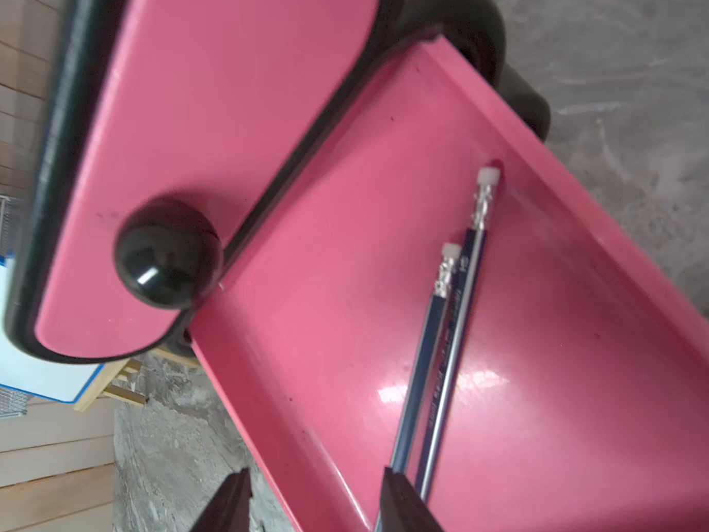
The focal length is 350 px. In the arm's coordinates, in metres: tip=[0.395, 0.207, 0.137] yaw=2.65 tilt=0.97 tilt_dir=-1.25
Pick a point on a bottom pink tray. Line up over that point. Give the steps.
Bottom pink tray: pixel (632, 481)
Going straight down, the gripper lands at: (455, 440)
Offset right in the image ≈ 0.056 m
Offset up in the image ≈ -0.005 m
Image right, in the arm's axes = (cos(yaw), sin(yaw)) = (cos(2.65), sin(2.65)) = (-0.882, 0.472)
Image up, in the arm's axes = (-sin(yaw), cos(yaw)) = (-0.472, -0.882)
Move = offset right × image right + offset up × image up = 0.056 × (-0.882, 0.472) + (-0.005) × (-0.472, -0.882) = (-0.047, 0.031) m
Target = tip + move = (0.395, 0.207) + (-0.047, 0.031) = (0.348, 0.238) m
Distance to move = √((-0.047)² + 0.031²) = 0.056 m
Lined up already (within 0.02 m)? 0.056 ≥ 0.02, so no
